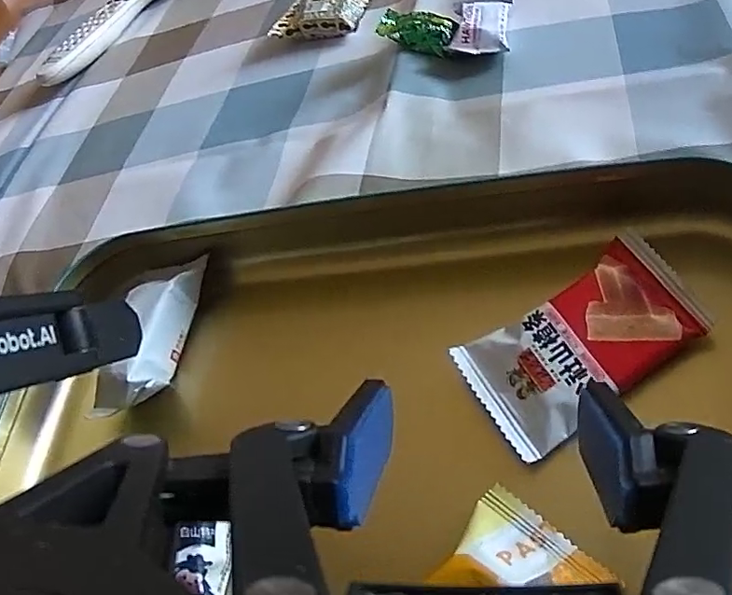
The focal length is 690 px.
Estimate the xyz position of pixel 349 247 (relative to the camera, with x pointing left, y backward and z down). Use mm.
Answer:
(7, -281, -20)

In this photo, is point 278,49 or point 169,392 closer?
point 169,392

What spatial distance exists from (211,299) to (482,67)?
0.627ft

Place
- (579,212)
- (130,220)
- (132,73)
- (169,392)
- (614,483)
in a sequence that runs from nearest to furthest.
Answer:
(614,483), (579,212), (169,392), (130,220), (132,73)

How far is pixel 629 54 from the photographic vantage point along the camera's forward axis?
12.95 inches

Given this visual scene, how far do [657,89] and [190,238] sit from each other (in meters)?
0.230

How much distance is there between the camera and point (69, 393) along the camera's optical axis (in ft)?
0.972

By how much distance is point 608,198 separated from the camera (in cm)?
23.3

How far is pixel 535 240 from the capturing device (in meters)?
0.252

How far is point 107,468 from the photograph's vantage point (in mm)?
85

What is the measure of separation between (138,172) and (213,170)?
6.4 cm

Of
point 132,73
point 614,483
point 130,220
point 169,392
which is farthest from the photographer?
point 132,73

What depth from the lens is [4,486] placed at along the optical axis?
255 millimetres

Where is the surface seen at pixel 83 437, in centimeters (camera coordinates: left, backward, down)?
(12.6, -28.5, 6.3)

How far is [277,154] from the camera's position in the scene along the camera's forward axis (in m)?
0.376

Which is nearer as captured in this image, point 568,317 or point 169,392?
point 568,317

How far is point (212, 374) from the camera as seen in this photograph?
0.283 m

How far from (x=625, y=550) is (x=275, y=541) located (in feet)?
0.488

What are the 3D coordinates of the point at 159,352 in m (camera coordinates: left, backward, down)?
(0.086, -0.280, 0.024)

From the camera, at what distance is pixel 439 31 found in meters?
0.371

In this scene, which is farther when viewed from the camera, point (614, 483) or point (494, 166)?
point (494, 166)

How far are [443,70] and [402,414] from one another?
21.4cm

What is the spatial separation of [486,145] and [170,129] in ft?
0.744
